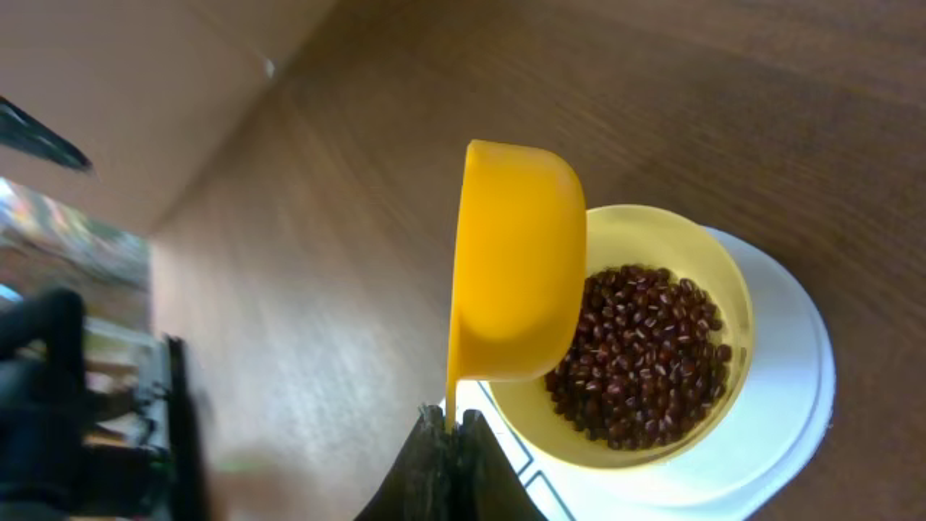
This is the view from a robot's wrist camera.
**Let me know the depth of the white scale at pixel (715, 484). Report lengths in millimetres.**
197 mm

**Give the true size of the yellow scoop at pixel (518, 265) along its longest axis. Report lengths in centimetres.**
5.8 cm

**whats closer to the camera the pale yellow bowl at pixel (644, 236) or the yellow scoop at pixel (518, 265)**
the yellow scoop

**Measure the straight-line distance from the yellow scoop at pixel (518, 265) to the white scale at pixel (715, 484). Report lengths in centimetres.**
16.2 cm

